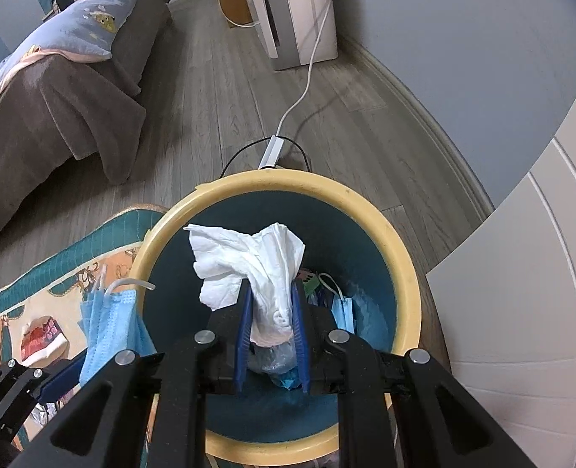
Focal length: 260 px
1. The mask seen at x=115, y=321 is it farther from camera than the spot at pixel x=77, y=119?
No.
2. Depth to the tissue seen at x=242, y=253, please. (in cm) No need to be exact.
~13 cm.
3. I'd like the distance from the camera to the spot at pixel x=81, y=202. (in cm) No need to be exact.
~67 cm.
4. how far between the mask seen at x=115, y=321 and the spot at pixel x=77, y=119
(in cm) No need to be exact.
~65 cm.
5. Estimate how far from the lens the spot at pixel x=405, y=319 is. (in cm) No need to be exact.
~17 cm.
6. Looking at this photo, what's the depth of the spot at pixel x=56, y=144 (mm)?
~489 mm.
